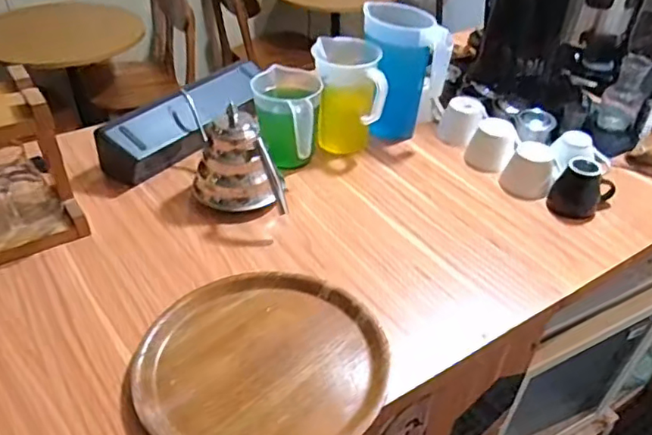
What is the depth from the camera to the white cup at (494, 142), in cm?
102.6
